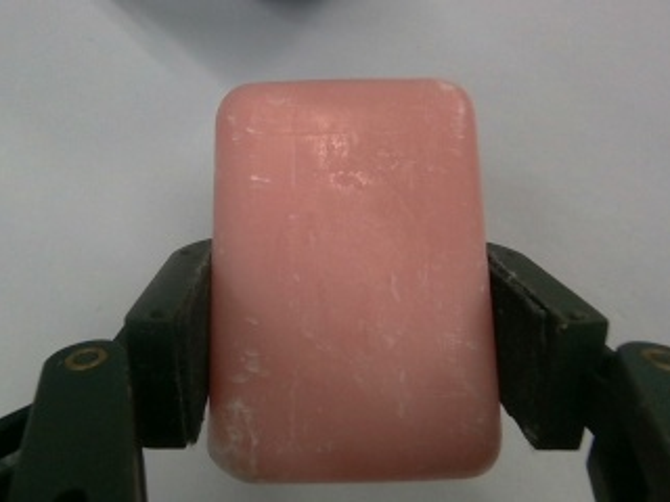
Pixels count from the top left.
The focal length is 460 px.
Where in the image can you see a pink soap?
[356, 279]

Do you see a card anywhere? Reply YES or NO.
NO.

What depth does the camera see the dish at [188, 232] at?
Can't see any dish.

